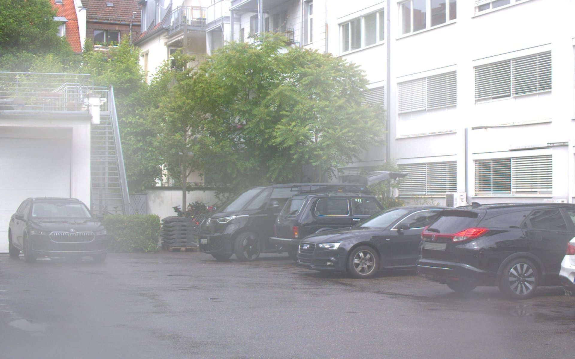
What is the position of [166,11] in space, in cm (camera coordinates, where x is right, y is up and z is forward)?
(-722, 989, 6210)

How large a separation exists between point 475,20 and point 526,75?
133 inches

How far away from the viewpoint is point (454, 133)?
35713mm

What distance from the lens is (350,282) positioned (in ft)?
64.2

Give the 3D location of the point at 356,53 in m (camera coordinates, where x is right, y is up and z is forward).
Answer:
(2.98, 5.15, 43.24)

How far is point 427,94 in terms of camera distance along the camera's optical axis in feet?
123

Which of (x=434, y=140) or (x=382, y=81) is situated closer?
(x=434, y=140)

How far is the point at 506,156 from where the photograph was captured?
1289 inches

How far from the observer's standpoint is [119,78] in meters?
41.1

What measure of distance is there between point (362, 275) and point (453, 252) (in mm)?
4287

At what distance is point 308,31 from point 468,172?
14.8 meters

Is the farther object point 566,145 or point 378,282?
point 566,145

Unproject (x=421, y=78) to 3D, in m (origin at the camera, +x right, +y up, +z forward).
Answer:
(5.01, 3.56, 37.81)

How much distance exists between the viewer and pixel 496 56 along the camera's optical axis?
3330 centimetres

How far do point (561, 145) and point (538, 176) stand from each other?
1.63m

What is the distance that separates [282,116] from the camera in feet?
124

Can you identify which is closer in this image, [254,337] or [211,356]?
[211,356]

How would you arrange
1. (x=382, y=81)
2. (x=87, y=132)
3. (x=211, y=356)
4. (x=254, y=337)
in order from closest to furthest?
(x=211, y=356), (x=254, y=337), (x=87, y=132), (x=382, y=81)

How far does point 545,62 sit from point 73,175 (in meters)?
14.5

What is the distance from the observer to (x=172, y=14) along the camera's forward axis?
61229 mm

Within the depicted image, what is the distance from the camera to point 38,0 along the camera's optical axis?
203 ft

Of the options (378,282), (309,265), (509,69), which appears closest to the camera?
(378,282)

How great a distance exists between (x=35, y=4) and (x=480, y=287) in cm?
5046
